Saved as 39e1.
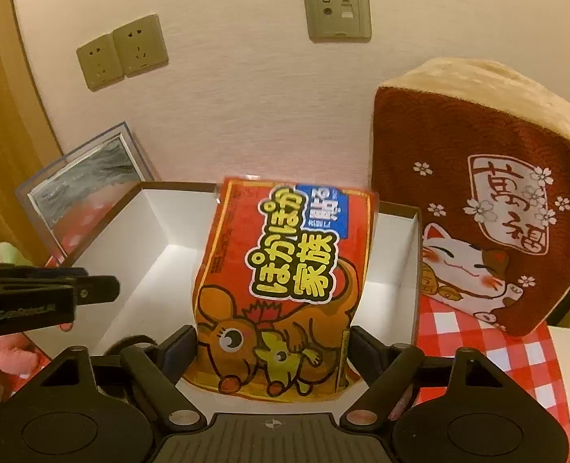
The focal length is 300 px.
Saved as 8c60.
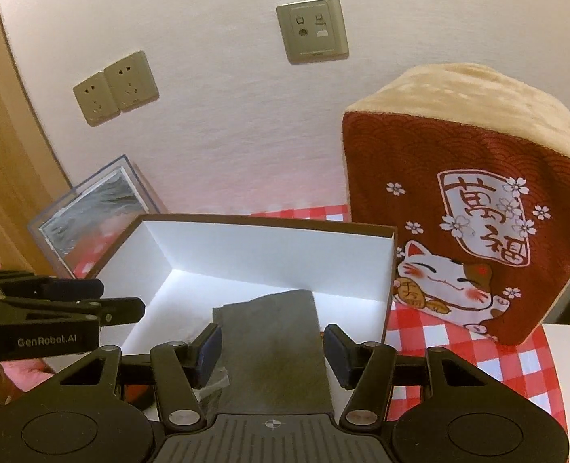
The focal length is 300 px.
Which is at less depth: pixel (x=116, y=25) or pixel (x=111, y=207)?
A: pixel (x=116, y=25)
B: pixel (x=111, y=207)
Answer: A: pixel (x=116, y=25)
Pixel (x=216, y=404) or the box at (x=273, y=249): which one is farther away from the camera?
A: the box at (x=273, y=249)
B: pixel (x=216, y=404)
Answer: A: the box at (x=273, y=249)
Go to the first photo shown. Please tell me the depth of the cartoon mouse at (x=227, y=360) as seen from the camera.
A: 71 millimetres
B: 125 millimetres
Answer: B: 125 millimetres
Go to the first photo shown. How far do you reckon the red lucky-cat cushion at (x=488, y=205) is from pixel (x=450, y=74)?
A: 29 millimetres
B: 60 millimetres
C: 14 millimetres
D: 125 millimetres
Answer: D: 125 millimetres
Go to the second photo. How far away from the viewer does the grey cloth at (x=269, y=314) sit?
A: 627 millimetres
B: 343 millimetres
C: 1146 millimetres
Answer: B: 343 millimetres
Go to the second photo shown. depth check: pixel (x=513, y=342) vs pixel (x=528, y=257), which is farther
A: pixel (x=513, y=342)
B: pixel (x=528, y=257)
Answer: A: pixel (x=513, y=342)
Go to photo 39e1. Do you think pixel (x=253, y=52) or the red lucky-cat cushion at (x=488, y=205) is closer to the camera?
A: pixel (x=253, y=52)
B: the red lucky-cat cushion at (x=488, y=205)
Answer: B: the red lucky-cat cushion at (x=488, y=205)
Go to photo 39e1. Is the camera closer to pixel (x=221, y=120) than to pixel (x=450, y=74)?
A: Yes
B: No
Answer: B: No
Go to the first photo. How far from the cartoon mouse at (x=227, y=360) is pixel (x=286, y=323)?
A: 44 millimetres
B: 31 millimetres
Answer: B: 31 millimetres
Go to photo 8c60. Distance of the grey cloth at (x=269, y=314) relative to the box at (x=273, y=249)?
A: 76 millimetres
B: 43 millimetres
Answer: A: 76 millimetres
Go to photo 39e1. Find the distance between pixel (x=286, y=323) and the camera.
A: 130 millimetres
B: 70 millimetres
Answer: A: 130 millimetres
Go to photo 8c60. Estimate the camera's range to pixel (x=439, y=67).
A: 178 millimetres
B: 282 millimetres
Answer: B: 282 millimetres
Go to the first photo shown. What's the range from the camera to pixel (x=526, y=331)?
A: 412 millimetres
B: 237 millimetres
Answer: B: 237 millimetres
